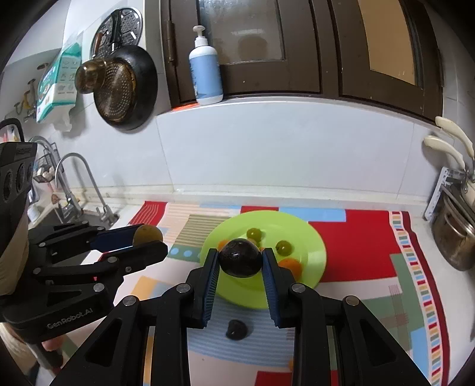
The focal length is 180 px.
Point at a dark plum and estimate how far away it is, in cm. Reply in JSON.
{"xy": [240, 257], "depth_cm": 10.3}
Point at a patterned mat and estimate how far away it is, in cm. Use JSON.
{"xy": [356, 243], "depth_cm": 30.1}
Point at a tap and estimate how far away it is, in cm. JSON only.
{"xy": [92, 179], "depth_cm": 38.2}
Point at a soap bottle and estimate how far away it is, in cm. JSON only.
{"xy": [206, 68], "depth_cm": 28.0}
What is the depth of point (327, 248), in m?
0.306
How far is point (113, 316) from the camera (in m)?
0.048
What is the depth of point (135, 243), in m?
0.128
